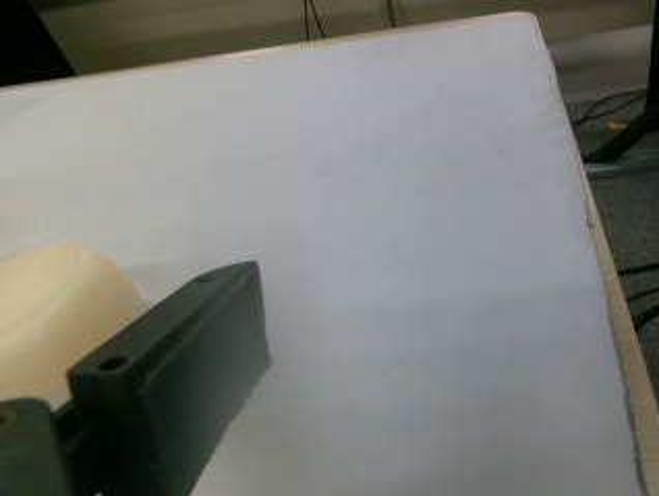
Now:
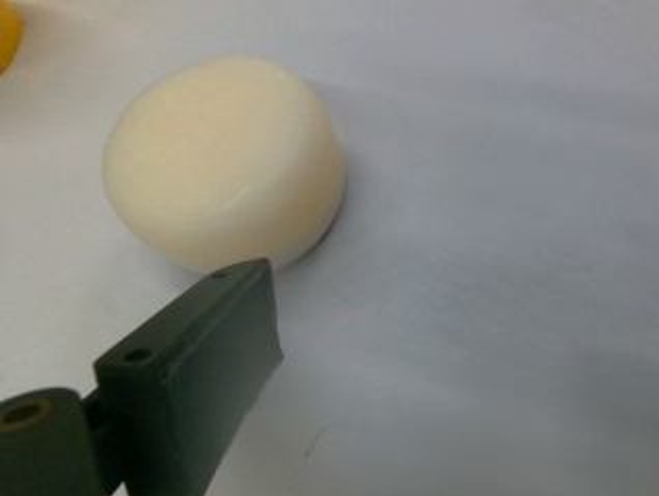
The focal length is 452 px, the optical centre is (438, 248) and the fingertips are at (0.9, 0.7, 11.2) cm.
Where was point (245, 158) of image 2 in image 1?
[24, 306]
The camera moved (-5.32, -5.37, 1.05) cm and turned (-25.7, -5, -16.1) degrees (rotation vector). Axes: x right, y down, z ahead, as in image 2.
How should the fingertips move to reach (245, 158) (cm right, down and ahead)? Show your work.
In image 1: (24, 306)
Lens distortion: small
Corrected for the turn = (24, 306) rotated by (25.7, 5, 16.1) degrees = (83, -15)
Parallax in y = -15 - 158 = -173 px
Pixels from centre = -15 - 248 = -263 px
Depth = (focal length * move down - pixels from centre * move ahead) / parallax = (452 * (-5.37) - (-263) * 1.05) / (-173) = (-2427.24 - (-276.15)) / (-173) = -2151.09 / (-173) = 12.4 cm
Right of the camera = (x - centre x) * depth / focal length = (245 - 438) * 12.4 / 452 = -5.3 cm
Down from the camera = (y - centre y) * depth / focal length = (158 - 248) * 12.4 / 452 = -2.5 cm
From the fingertips = (right, down, depth) - fingertips = (-5.3, -2.5, 12.4) - (0.9, 0.7, 11.2) = (-6.2, -3.2, 1.2) cm
If I closed now, would that point be between the fingertips? no
